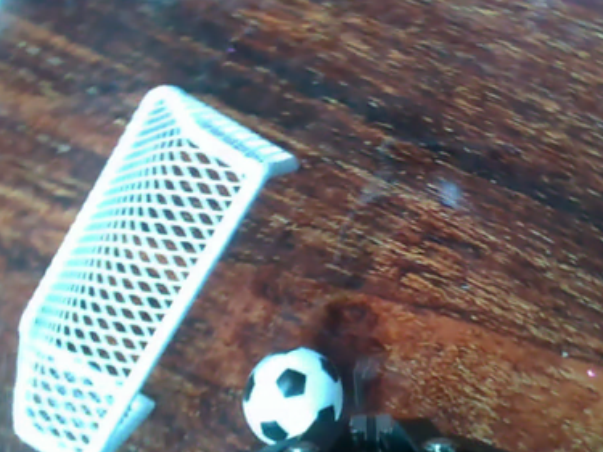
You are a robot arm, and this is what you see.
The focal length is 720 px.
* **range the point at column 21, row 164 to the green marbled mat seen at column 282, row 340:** Can't see any green marbled mat.
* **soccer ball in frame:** True.
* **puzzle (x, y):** Puzzle not visible.
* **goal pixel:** column 129, row 282
